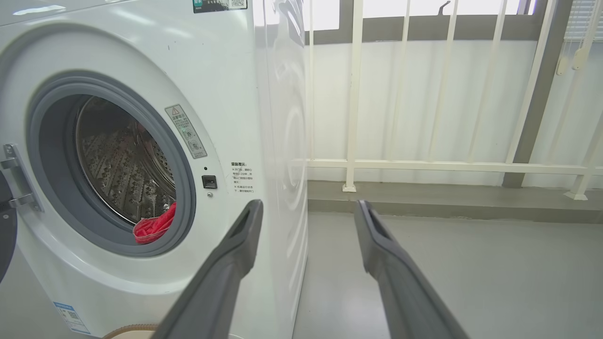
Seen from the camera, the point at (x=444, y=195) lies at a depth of 110.4 cm.
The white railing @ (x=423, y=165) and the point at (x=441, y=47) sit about 52.8 cm from each other.
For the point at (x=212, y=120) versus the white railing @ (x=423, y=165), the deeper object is the white railing @ (x=423, y=165).
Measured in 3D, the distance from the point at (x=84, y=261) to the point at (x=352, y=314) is 65.1 cm.
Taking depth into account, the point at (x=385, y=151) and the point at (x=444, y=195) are 34.8 cm apart.
